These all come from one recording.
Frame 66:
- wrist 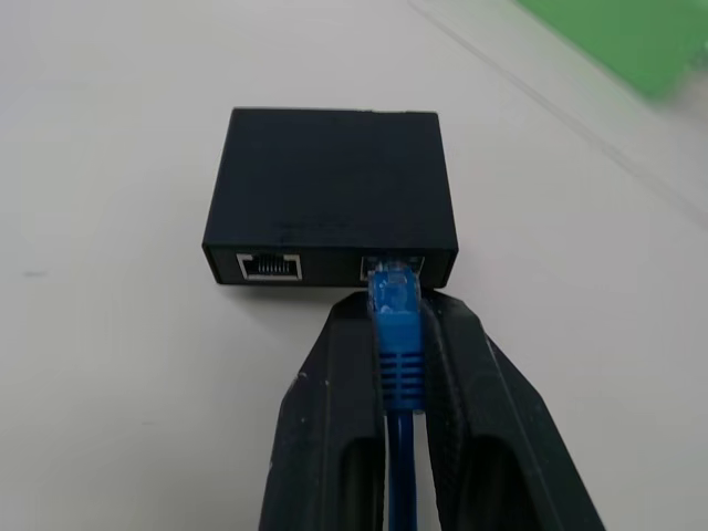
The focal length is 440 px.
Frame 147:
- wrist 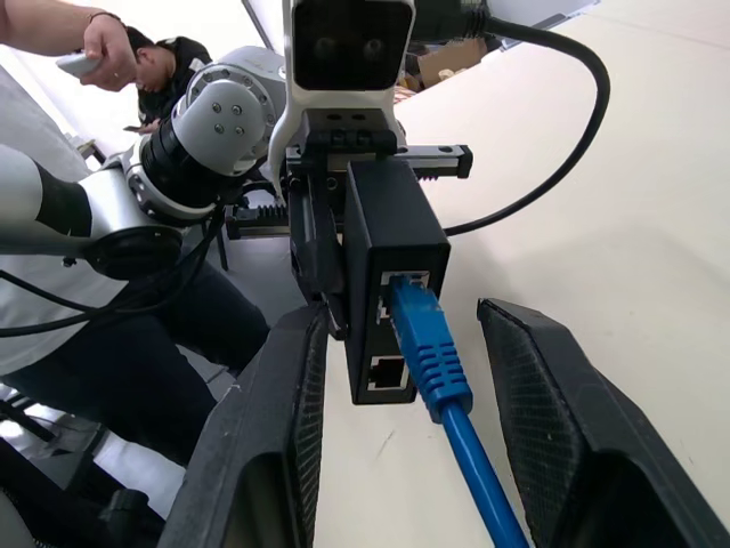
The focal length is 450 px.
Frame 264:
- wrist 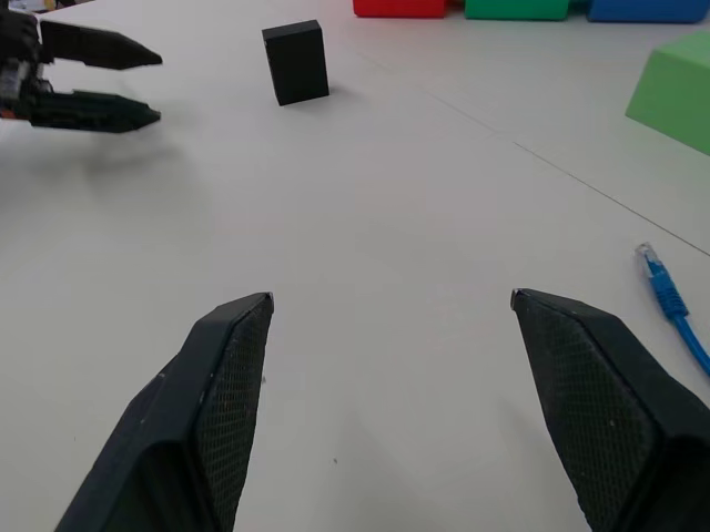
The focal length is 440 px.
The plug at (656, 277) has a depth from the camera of 189 millimetres.
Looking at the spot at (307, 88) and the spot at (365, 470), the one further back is the spot at (307, 88).
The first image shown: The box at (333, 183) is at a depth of 96 millimetres.
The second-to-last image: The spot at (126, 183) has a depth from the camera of 298 millimetres.
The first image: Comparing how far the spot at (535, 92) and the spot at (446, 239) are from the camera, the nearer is the spot at (446, 239).
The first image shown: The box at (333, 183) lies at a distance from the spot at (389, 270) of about 24 millimetres.
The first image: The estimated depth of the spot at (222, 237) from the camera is 89 millimetres.
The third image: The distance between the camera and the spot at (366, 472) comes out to 141 millimetres.
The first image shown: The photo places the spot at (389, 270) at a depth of 88 millimetres.
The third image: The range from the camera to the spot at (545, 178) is 266 millimetres.
